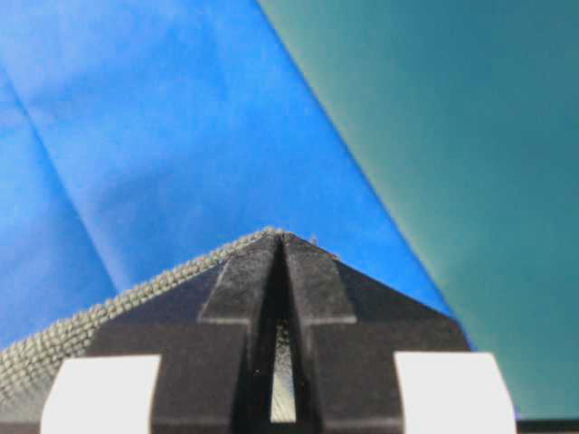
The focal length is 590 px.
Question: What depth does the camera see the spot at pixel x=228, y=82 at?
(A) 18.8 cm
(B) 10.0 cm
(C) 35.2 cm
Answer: (C)

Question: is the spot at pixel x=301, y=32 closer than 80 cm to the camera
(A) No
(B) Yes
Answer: (B)

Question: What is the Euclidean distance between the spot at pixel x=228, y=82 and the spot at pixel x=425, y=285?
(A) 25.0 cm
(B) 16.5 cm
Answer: (B)

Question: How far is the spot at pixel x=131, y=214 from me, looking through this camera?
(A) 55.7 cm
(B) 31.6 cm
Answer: (B)

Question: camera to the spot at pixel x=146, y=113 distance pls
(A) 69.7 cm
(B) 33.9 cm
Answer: (B)

